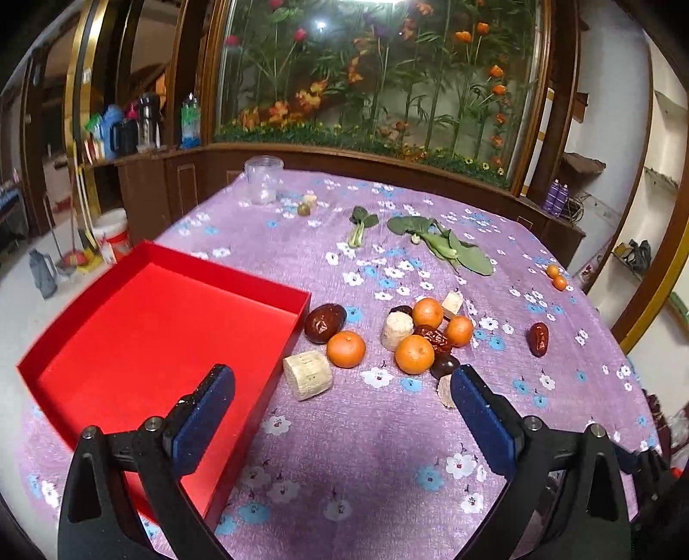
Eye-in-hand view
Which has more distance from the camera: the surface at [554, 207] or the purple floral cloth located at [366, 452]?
The surface at [554, 207].

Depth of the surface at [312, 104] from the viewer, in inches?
42.8 in.

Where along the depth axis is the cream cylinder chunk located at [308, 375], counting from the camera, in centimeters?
19.0 cm.

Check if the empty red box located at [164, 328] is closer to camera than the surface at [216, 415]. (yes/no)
No.

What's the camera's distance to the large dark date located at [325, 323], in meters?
0.241 m.

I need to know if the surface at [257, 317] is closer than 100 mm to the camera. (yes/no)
No.

